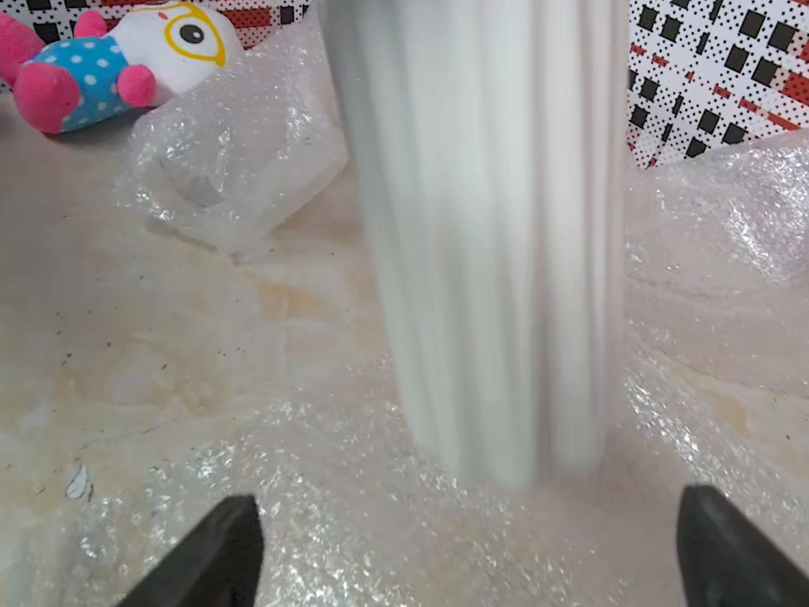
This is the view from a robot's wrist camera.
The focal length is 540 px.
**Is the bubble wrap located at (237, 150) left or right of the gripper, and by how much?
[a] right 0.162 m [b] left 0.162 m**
[b] left 0.162 m

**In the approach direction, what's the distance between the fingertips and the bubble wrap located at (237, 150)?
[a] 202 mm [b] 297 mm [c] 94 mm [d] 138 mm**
[b] 297 mm

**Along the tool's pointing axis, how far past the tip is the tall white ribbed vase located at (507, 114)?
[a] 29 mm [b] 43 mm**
[a] 29 mm

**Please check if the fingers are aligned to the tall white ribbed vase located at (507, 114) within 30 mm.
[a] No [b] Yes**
[a] No

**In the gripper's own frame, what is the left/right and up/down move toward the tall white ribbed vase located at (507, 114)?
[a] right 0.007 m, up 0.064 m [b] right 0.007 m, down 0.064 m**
[a] right 0.007 m, up 0.064 m

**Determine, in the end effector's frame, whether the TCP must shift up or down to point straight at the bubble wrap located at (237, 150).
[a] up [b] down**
[b] down

